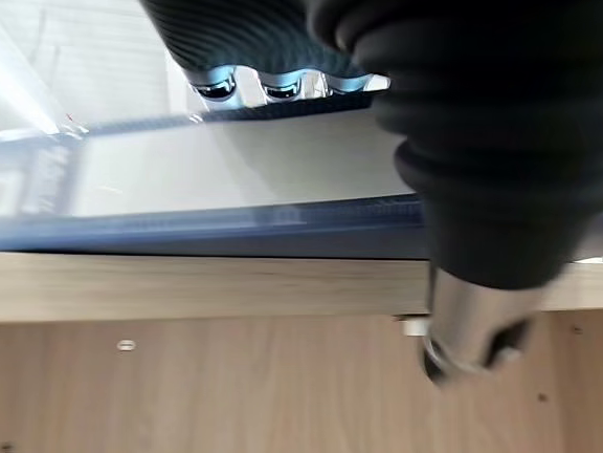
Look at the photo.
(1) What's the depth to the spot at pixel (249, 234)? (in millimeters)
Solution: 107 mm
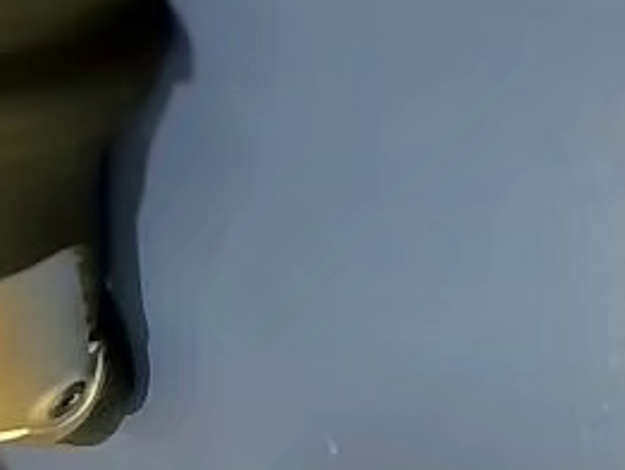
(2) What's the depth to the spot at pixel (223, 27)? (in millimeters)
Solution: 67 mm
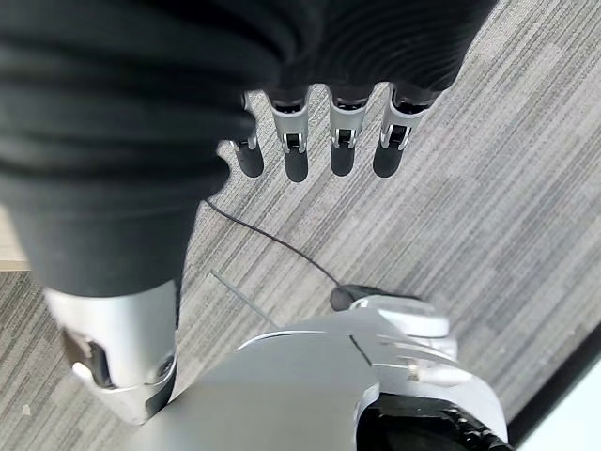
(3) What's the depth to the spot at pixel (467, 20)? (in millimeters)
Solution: 70 mm
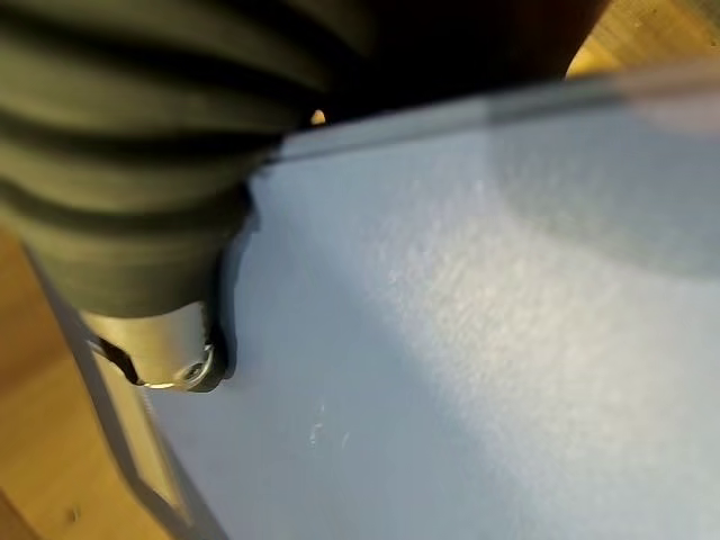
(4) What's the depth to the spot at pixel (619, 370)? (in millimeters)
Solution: 40 mm
